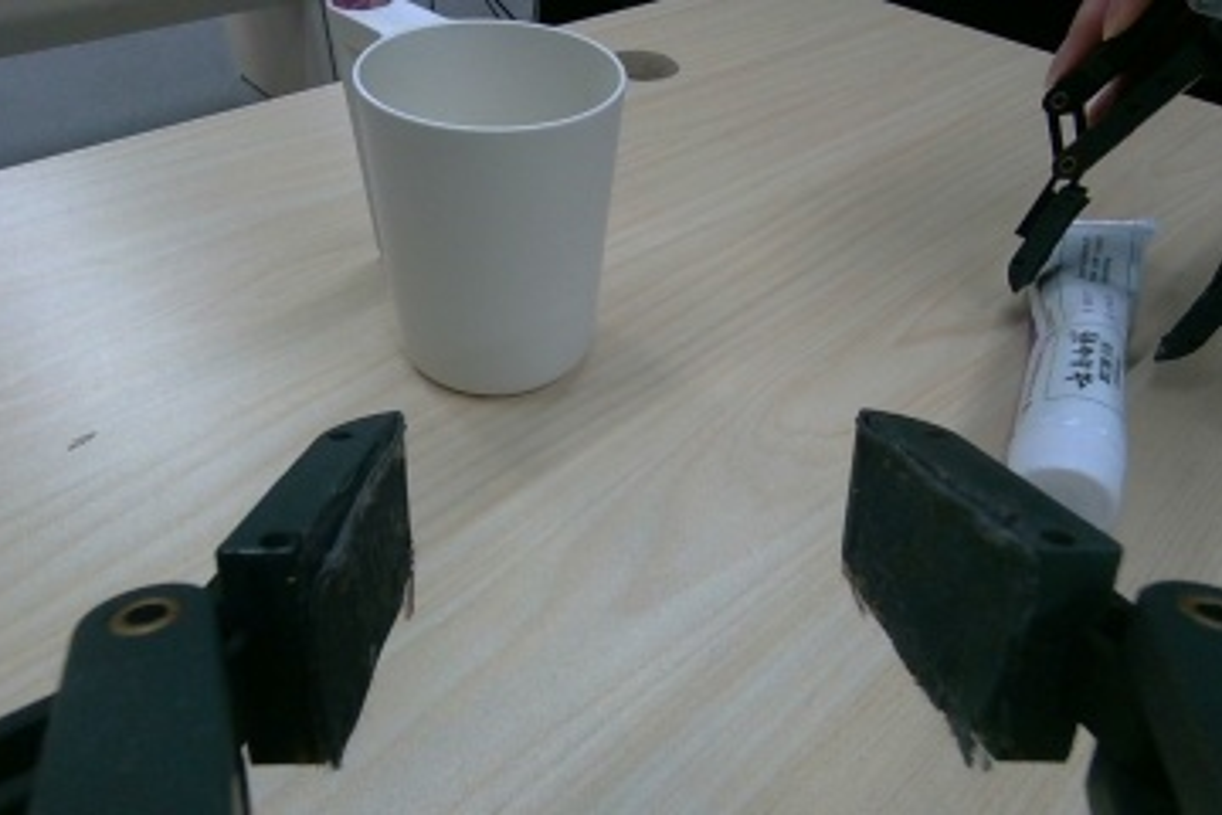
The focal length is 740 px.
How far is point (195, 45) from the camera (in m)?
2.066
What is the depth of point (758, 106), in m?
0.422
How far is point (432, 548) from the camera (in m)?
0.207
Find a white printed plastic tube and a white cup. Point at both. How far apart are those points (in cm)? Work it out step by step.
White printed plastic tube: pixel (1067, 443), depth ≈ 20.3 cm
White cup: pixel (483, 96), depth ≈ 23.9 cm
Offset across the image ≈ 20.0 cm
Depth offset = 23.9 − 20.3 = 3.6 cm
Straight-line distance = √(offset across the image² + depth offset²) = √(20.0² + 3.6²) = 20.3 cm
